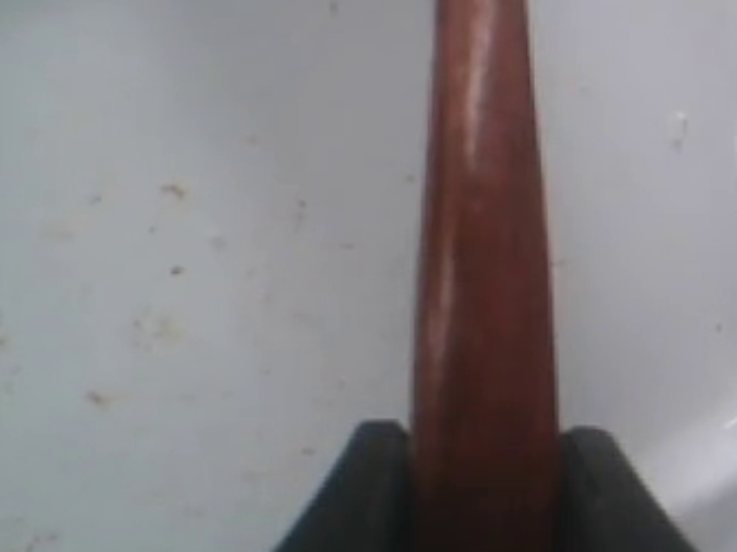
Q1. Please compute the straight-line distance between the point at column 83, row 257 and the point at column 657, row 25. (Unit: centimetres) Digits only.
A1. 13.7

Q2. How far is it from the point at column 72, row 403 over to the point at column 18, row 252 in centimetres? Digits only.
A2. 3.2

Q3. What's the z-distance of the point at column 72, row 403 from the camera in centimetres? Digits only.
A3. 22.6

Q4. Where along the depth axis is the point at column 408, row 163, counting from the camera in centimetres? Digits only.
A4. 23.8

Q5. What's the camera's distance to the point at column 83, row 257 in centimetres? Digits only.
A5. 22.0

Q6. Taking depth into account, what's the distance between the point at column 669, row 428 and the point at column 408, row 163 in centimetres? Digits only.
A6. 10.5

Q7. Tell me the distance from the viewpoint to the point at column 18, row 252. (Unit: centimetres) Digits only.
A7. 21.6

